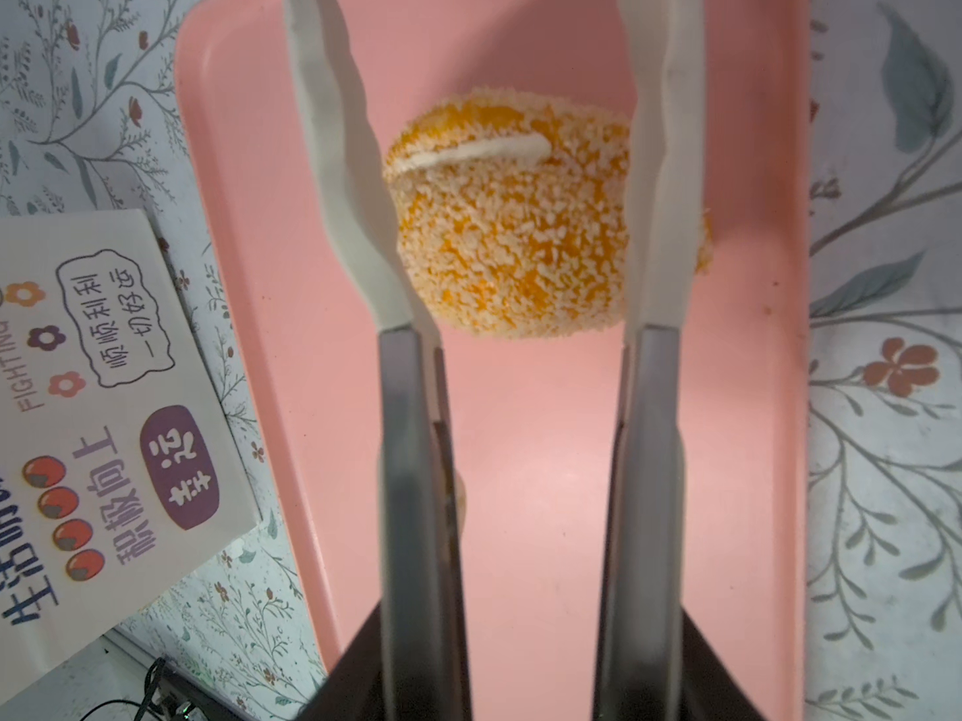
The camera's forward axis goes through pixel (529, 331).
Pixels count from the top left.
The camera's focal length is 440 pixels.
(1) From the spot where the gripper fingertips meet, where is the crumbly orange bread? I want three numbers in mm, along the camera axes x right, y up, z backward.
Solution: (-5, 86, -10)
